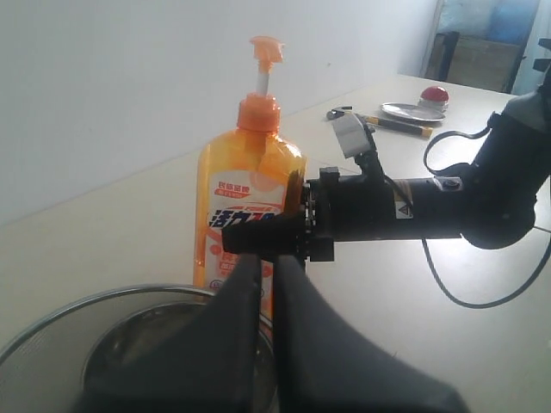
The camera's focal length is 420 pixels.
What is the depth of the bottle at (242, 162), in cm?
35.6
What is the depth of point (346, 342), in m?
0.073
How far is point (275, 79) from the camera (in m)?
1.009
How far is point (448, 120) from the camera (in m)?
1.229
